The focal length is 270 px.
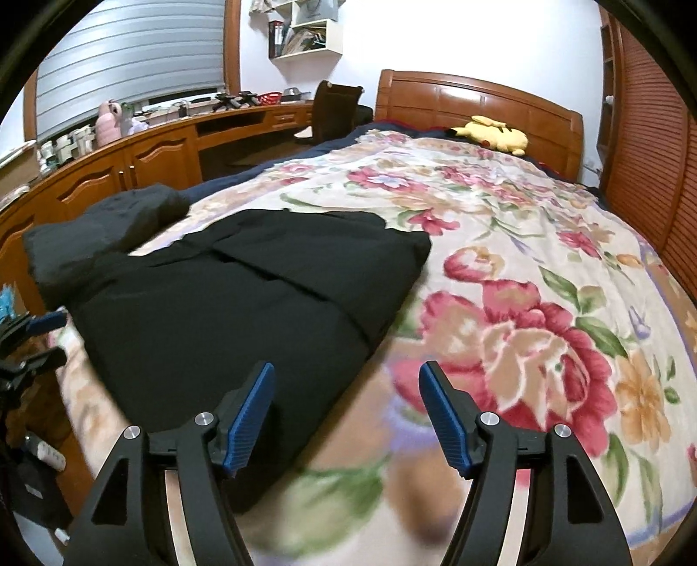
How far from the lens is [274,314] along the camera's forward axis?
0.178m

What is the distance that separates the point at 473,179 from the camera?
0.653 metres

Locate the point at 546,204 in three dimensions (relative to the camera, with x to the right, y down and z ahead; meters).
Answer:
(0.474, -0.213, 0.505)

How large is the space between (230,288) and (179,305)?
0.134 ft

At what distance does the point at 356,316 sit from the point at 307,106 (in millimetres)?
1870

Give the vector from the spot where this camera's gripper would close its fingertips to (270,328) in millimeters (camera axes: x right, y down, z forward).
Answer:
(-48, -15, 39)

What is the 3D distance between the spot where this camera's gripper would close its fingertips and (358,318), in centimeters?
6.0

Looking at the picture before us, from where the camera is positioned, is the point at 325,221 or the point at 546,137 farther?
the point at 546,137

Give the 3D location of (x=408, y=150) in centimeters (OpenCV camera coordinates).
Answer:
(26.2, -60.0, 102.4)

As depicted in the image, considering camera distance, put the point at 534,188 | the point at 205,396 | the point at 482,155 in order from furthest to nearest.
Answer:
the point at 482,155, the point at 534,188, the point at 205,396

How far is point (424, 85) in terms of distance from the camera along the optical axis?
130.6 cm

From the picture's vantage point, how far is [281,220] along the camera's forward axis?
0.907ft

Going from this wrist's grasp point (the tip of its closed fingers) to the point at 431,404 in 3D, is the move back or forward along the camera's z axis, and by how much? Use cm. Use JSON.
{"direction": "back", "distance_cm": 3.4}

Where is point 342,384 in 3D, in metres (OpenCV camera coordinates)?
(-0.002, 0.052, 0.154)

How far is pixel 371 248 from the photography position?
24.5 cm

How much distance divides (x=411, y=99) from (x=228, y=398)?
184.9 cm

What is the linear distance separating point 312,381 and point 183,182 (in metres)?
1.317

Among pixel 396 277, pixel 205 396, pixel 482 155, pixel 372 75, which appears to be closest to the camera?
pixel 205 396

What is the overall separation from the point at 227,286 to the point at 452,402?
171 mm

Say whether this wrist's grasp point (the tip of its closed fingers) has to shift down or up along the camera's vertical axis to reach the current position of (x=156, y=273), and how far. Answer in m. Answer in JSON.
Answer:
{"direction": "up", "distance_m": 0.054}

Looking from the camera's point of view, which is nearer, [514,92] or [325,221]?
[325,221]

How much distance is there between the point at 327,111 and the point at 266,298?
1.471m

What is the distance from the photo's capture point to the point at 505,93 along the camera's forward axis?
115.3 centimetres

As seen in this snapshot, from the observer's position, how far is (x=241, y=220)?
27.2cm

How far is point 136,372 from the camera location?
124 millimetres

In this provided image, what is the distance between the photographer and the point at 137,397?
11.4 cm
